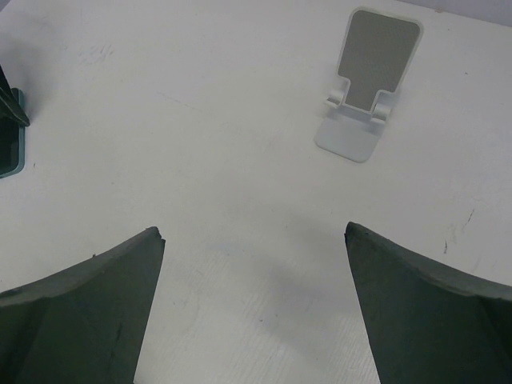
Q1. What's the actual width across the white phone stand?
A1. 6.2 centimetres.

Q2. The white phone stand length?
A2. 14.3 centimetres.

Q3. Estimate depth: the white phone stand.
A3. 28.0 centimetres.

